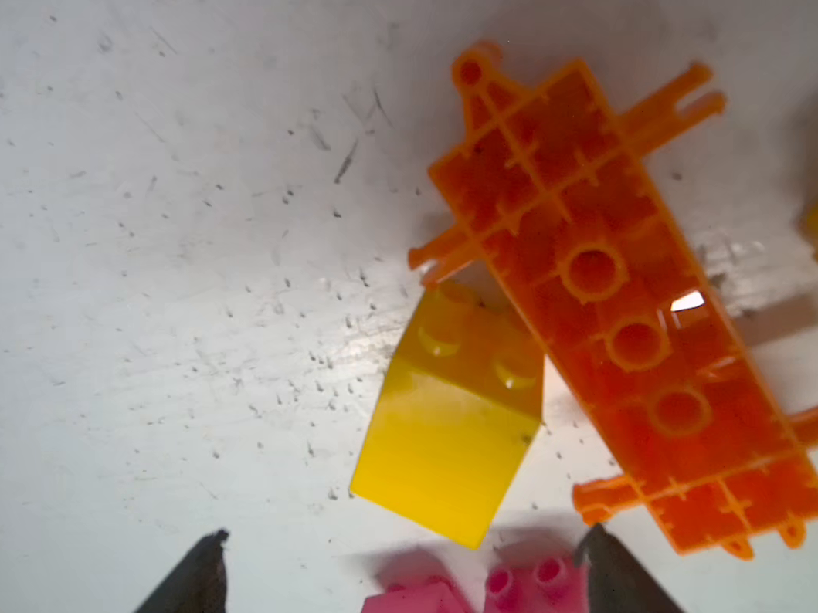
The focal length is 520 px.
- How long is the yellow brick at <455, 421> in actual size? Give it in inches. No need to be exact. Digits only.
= 2
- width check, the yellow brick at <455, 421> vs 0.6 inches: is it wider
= yes
